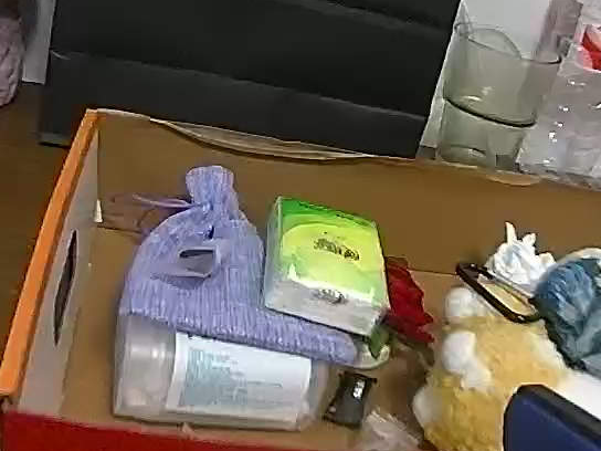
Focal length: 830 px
Was the camera aimed too far right to have the pouch centred?
[a] no [b] yes
-> b
Suppose the photo fades out column by column, beginning on the left. Is the pouch gone before the middle of the picture?
[a] no [b] yes
-> b
